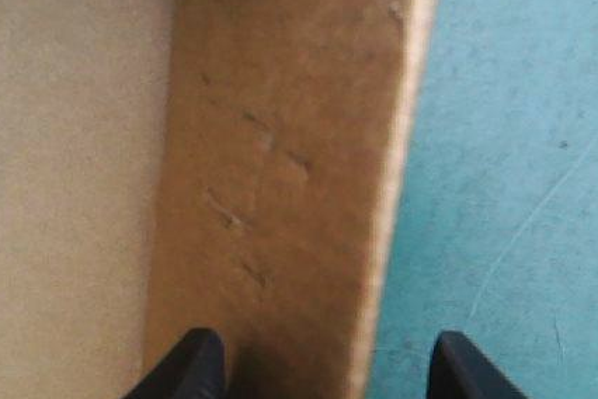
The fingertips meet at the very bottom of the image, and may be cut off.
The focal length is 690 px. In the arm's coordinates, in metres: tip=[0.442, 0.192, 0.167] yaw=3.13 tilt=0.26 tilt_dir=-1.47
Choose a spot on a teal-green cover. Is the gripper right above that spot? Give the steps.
Teal-green cover: pixel (583, 217)
Where the gripper would land: (325, 380)
Offset right in the picture ≈ 0.070 m
Offset up in the picture ≈ 0.022 m
Picture right, in the arm's axes = (cos(yaw), sin(yaw)) = (cos(3.13), sin(3.13)) = (-1.000, 0.012)
Picture up, in the arm's axes = (-sin(yaw), cos(yaw)) = (-0.012, -1.000)
Move = offset right · picture right + offset up · picture up = 0.070 · (-1.000, 0.012) + 0.022 · (-0.012, -1.000) = (-0.070, -0.021) m
Goal = tip + move = (0.442, 0.192) + (-0.070, -0.021) = (0.372, 0.171) m
Length of the move = √((-0.070)² + (-0.021)²) = 0.073 m
Lined up (within 0.02 m)? 0.073 ≥ 0.02, so no
